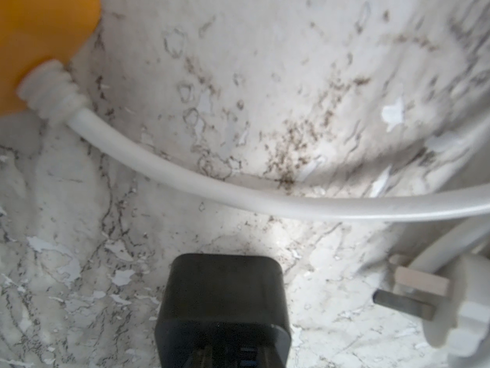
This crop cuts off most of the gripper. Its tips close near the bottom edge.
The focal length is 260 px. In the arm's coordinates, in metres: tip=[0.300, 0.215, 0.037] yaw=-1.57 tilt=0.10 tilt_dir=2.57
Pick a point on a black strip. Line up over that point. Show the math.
Black strip: pixel (223, 292)
Going straight down, the gripper lands at: (228, 365)
Gap right in the picture ≈ -0.003 m
Gap up in the picture ≈ 0.021 m
Picture right, in the arm's axes = (cos(yaw), sin(yaw)) = (cos(-1.57), sin(-1.57)) = (0.001, -1.000)
Picture up, in the arm's axes = (-sin(yaw), cos(yaw)) = (1.000, 0.001)
Move = gap right × picture right + gap up × picture up = -0.003 × (0.001, -1.000) + 0.021 × (1.000, 0.001) = (0.021, 0.003) m
New position = tip + move = (0.300, 0.215) + (0.021, 0.003) = (0.321, 0.218) m
Distance to move = √(0.021² + 0.003²) = 0.021 m
Lined up already (within 0.02 m)? 0.021 ≥ 0.02, so no
